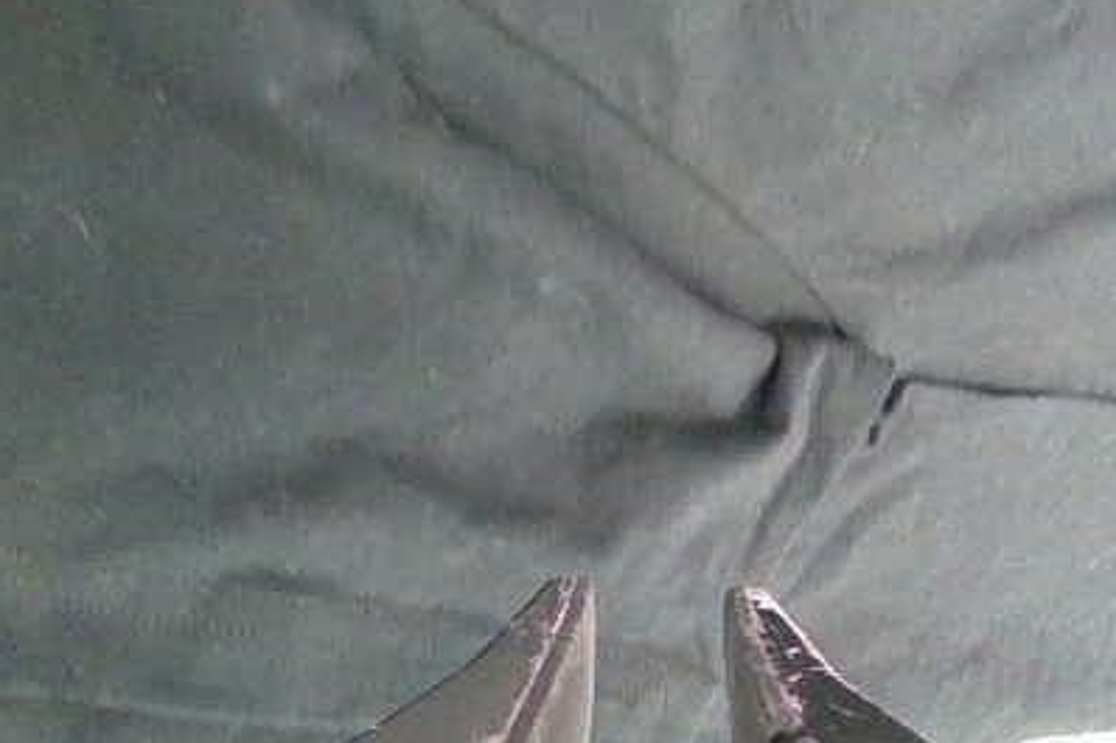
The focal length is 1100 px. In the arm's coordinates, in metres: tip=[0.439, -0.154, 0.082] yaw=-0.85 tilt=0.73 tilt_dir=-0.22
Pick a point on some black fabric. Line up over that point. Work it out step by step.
Black fabric: pixel (346, 211)
Going straight down, the gripper lands at: (479, 464)
Gap right in the picture ≈ -0.018 m
Gap up in the picture ≈ 0.046 m
Picture right, in the arm's axes = (cos(yaw), sin(yaw)) = (cos(-0.85), sin(-0.85)) = (0.660, -0.751)
Picture up, in the arm's axes = (-sin(yaw), cos(yaw)) = (0.751, 0.660)
Move = gap right · picture right + gap up · picture up = -0.018 · (0.660, -0.751) + 0.046 · (0.751, 0.660) = (0.023, 0.044) m
New position = tip + move = (0.439, -0.154) + (0.023, 0.044) = (0.462, -0.110) m
Length of the move = √(0.023² + 0.044²) = 0.050 m
Lined up before moving (within 0.02 m)? 0.050 ≥ 0.02, so no
